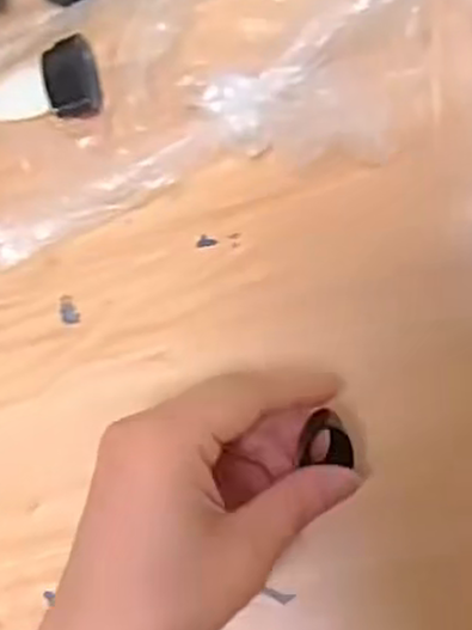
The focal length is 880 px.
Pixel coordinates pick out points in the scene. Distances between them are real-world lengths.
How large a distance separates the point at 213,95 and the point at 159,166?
0.120 ft

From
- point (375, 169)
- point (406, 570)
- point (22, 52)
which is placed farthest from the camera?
point (22, 52)

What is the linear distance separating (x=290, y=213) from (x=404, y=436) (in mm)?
104

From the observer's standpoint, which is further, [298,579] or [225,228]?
[225,228]

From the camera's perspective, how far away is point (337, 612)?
323mm

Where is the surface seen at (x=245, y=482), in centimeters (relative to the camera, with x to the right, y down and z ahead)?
(0.4, 6.4, 33.1)

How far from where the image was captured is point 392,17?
336mm

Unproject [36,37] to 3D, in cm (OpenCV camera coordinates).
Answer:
(-8.5, -11.8, 39.5)

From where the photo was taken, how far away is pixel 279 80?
341 millimetres

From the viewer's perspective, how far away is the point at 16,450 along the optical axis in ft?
1.187

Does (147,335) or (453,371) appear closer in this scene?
(453,371)

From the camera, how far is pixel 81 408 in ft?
1.190

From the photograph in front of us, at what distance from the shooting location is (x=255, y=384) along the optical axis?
0.299 metres

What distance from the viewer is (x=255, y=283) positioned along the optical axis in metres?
0.365

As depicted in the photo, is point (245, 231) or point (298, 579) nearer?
point (298, 579)

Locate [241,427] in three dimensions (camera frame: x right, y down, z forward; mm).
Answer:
(2, 37, 289)

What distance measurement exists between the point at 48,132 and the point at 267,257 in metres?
0.112

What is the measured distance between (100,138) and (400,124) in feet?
0.417

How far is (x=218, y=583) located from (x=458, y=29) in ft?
0.739

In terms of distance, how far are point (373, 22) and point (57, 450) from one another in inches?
8.13

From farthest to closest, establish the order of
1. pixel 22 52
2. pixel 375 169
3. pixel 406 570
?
pixel 22 52 → pixel 375 169 → pixel 406 570

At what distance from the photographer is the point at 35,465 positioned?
35.9 cm

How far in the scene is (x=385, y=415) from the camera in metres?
0.330
